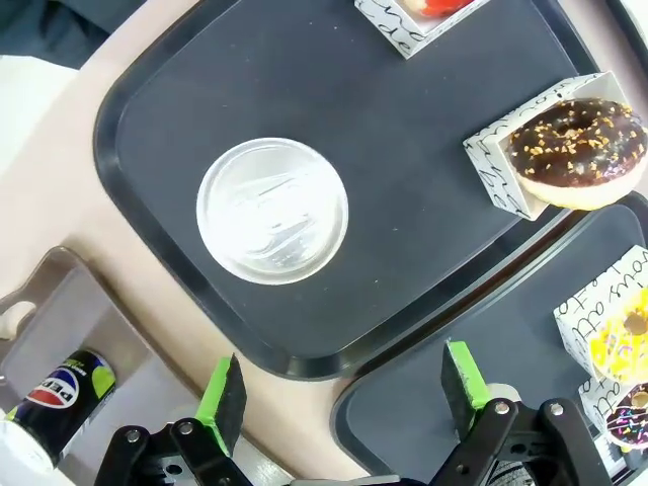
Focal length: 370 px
nearer to lens (the spot at pixel (551, 305) / the chocolate donut located at (577, 153)): The chocolate donut located at (577, 153)
true distance the spot at pixel (561, 191) to the chocolate donut located at (577, 153): 22 mm
more distant of the spot at pixel (61, 294) / the spot at pixel (62, 472): The spot at pixel (62, 472)
estimated depth of the spot at pixel (561, 191): 160 mm
